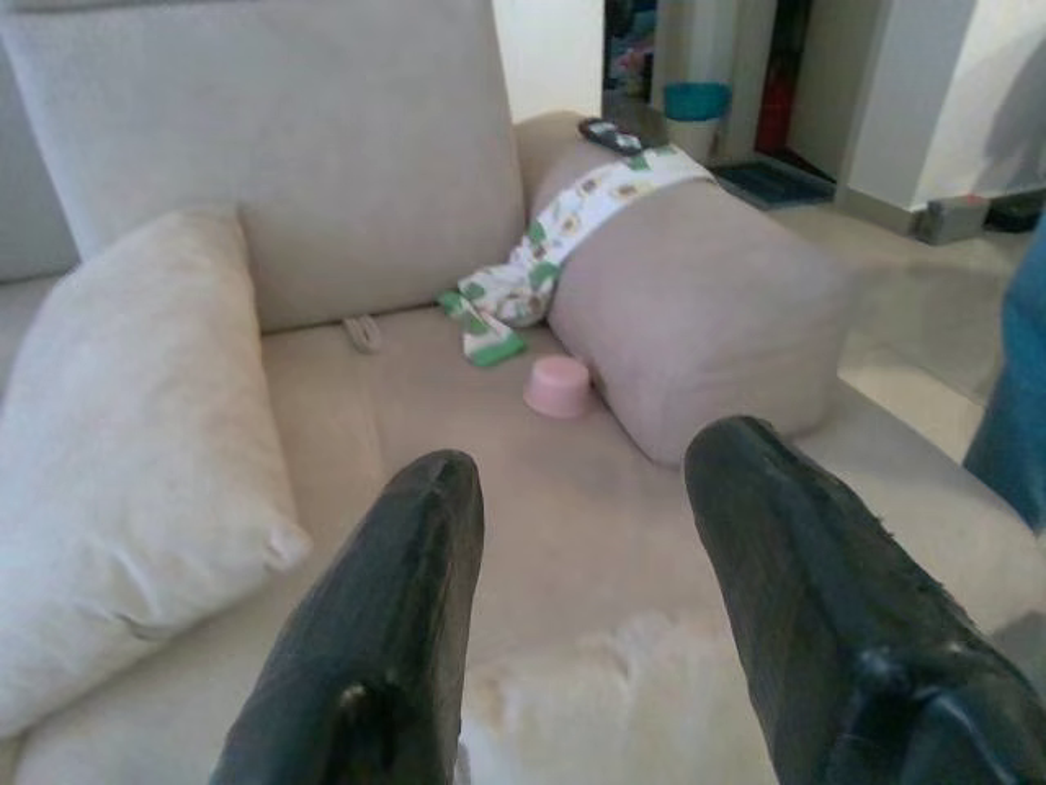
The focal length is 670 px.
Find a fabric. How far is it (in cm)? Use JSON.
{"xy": [365, 151], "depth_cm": 87.6}
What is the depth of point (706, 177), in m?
0.87
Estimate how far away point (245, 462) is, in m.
0.49
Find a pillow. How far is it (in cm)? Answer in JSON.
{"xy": [147, 507], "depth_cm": 45.7}
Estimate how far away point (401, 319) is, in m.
0.93
